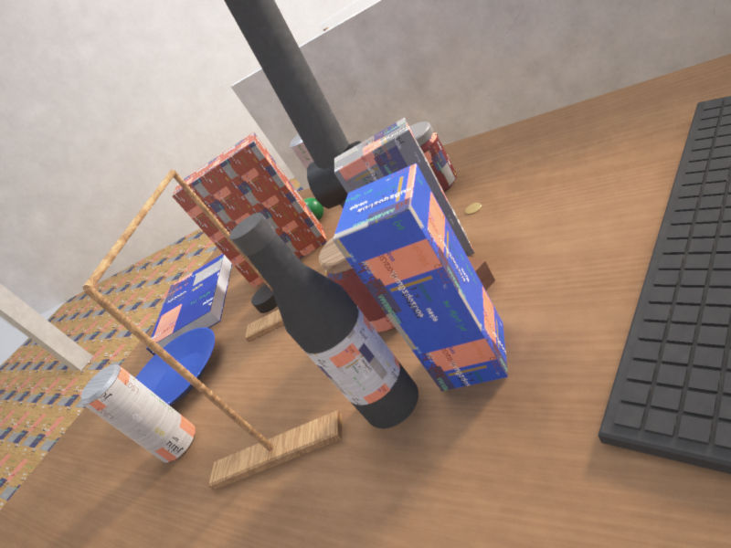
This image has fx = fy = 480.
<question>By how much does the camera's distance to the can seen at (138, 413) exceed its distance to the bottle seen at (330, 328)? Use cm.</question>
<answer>It's 16.1 cm farther away.</answer>
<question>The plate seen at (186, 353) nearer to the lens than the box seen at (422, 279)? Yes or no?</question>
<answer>no</answer>
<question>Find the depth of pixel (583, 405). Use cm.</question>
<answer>Around 37.3 cm.</answer>
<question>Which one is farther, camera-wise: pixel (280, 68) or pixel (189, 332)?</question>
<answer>Pixel (189, 332) sits farther back.</answer>
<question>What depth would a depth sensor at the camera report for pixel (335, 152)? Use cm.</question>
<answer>About 66.3 cm.</answer>
